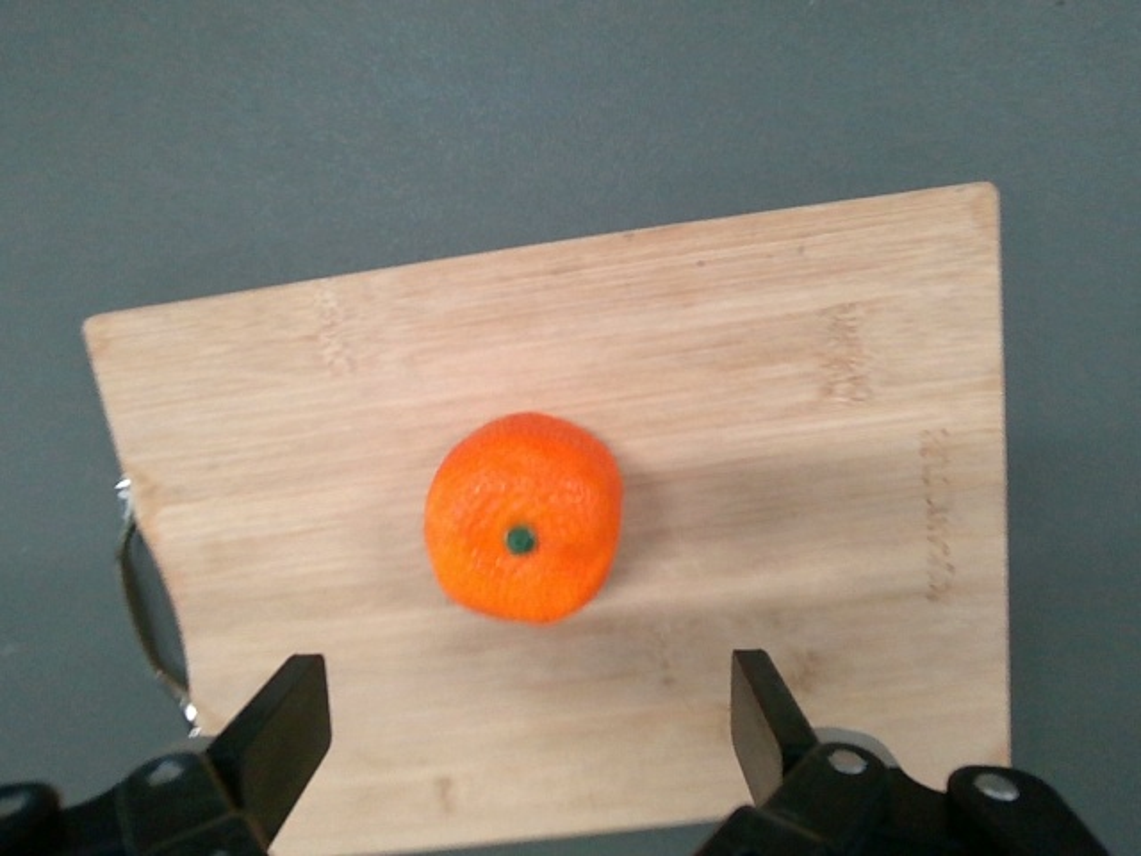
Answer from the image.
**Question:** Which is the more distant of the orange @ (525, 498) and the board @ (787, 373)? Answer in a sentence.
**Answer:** Comparing how far the orange @ (525, 498) and the board @ (787, 373) are from the camera, the farther is the board.

